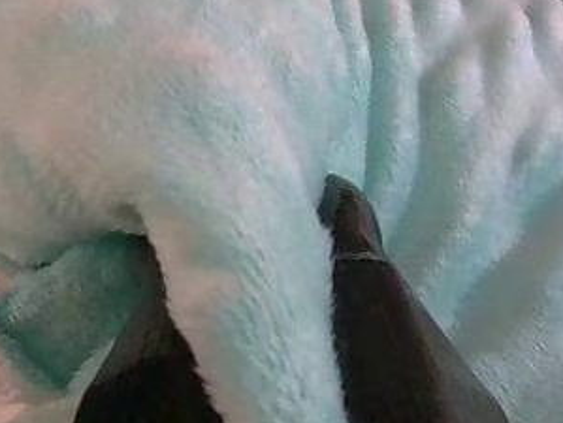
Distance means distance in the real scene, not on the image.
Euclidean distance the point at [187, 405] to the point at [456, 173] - 6.8 cm.
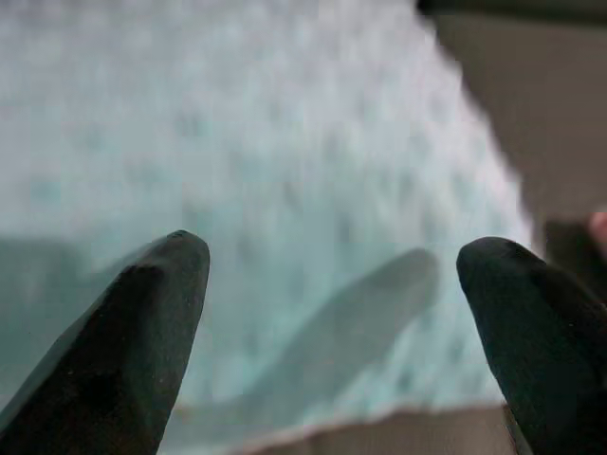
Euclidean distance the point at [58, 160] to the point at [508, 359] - 12.4 cm.
